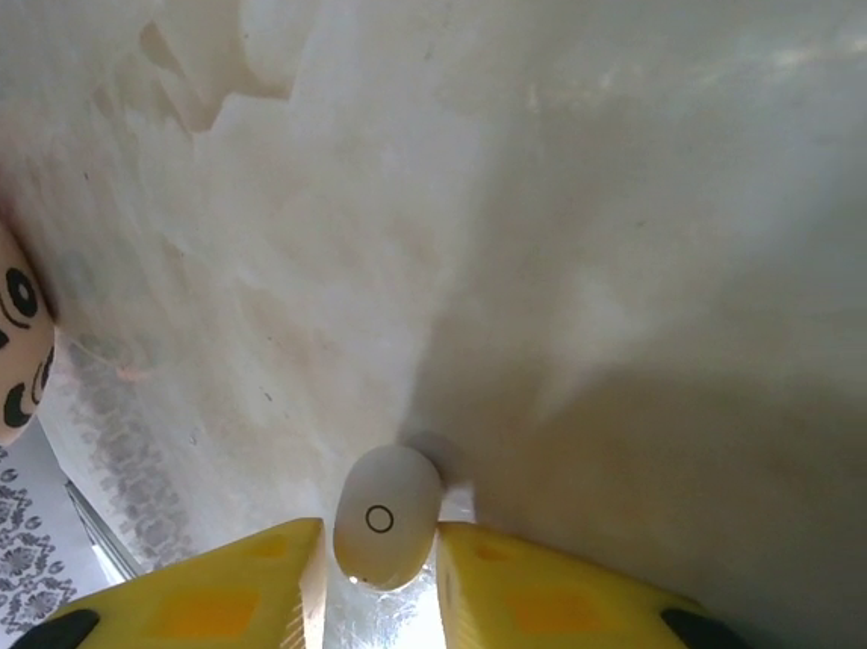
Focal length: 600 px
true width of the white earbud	1.5 cm
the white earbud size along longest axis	2.1 cm
